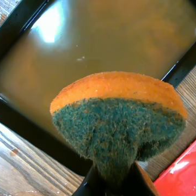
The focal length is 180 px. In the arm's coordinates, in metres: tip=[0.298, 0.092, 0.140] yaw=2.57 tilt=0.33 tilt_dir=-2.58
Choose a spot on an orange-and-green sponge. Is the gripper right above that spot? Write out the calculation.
Orange-and-green sponge: at (118, 117)
Where the gripper would land: (99, 105)
Gap right in the picture ≈ -0.002 m
Gap up in the picture ≈ 0.031 m, ignoring height (the point only appears below the landing spot because of the viewpoint)
Picture right, in the arm's axes = (cos(yaw), sin(yaw)) = (cos(2.57), sin(2.57)) = (-0.841, 0.541)
Picture up, in the arm's axes = (-sin(yaw), cos(yaw)) = (-0.541, -0.841)
Move = gap right × picture right + gap up × picture up = -0.002 × (-0.841, 0.541) + 0.031 × (-0.541, -0.841) = (-0.015, -0.027) m
New position = tip + move = (0.298, 0.092) + (-0.015, -0.027) = (0.283, 0.065) m
Length of the move = √((-0.015)² + (-0.027)²) = 0.031 m
Lined up (within 0.02 m)? 0.031 ≥ 0.02, so no
